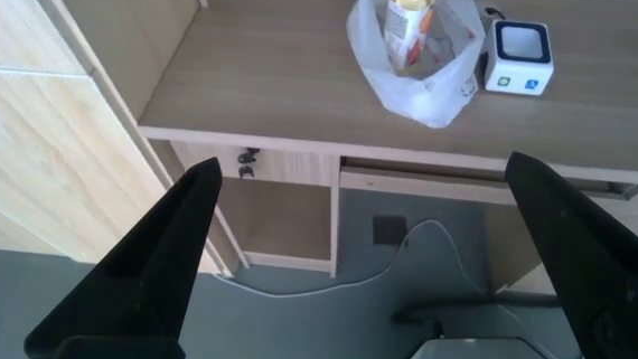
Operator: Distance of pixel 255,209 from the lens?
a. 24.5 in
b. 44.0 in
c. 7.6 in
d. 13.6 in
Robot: b
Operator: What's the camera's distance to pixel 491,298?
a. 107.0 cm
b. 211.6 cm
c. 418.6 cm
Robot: a
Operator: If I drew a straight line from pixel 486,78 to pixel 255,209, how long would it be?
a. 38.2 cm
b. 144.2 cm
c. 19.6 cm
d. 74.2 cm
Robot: d
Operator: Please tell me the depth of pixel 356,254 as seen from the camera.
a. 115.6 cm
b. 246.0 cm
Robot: a
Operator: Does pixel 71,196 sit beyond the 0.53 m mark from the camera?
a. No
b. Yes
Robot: b
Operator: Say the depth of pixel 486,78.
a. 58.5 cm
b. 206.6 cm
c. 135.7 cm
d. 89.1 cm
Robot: a
